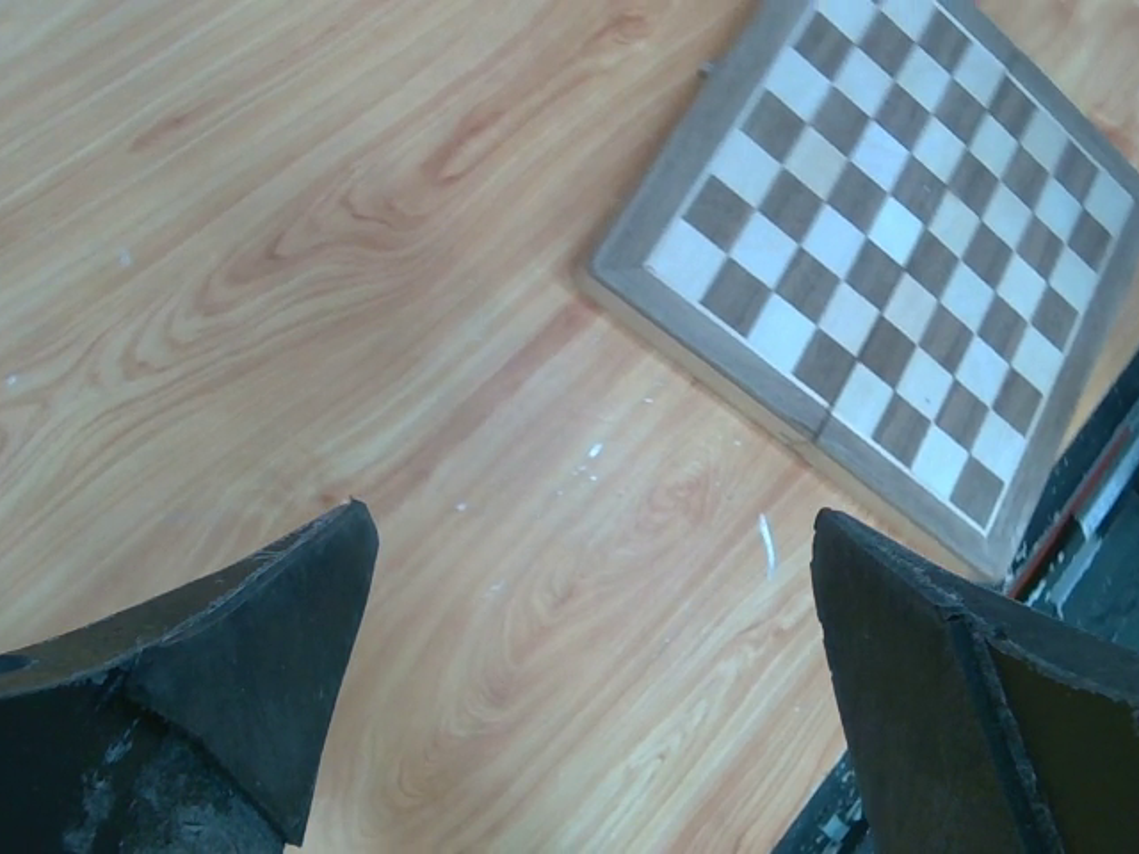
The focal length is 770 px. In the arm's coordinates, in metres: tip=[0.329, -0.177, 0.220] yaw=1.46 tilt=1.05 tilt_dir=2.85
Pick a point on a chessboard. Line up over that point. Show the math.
Chessboard: at (878, 239)
Going straight down, the gripper lands at: (449, 529)
Offset right in the picture ≈ 0.220 m
Offset up in the picture ≈ 0.158 m
Picture right, in the arm's axes = (cos(yaw), sin(yaw)) = (cos(1.46), sin(1.46)) = (0.111, 0.994)
Picture up, in the arm's axes = (-sin(yaw), cos(yaw)) = (-0.994, 0.111)
Move = offset right · picture right + offset up · picture up = 0.220 · (0.111, 0.994) + 0.158 · (-0.994, 0.111) = (-0.133, 0.236) m
Goal = tip + move = (0.329, -0.177) + (-0.133, 0.236) = (0.196, 0.059) m
Distance to move = √((-0.133)² + 0.236²) = 0.271 m
Already lined up (within 0.02 m)? 0.271 ≥ 0.02, so no
